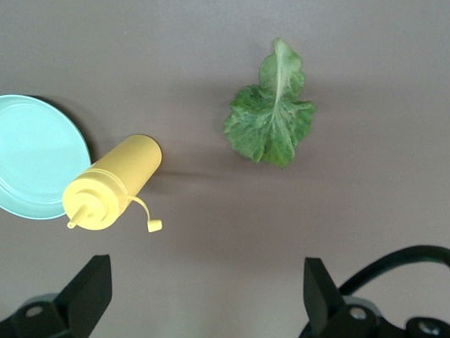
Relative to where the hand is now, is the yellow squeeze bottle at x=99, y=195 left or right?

Left.

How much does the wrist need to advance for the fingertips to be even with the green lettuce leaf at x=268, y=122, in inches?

11.8 inches.

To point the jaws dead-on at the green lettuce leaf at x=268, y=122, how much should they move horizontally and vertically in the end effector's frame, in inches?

2.5 inches to the right; 2.3 inches up.

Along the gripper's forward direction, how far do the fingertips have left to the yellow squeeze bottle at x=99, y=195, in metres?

0.172 metres.

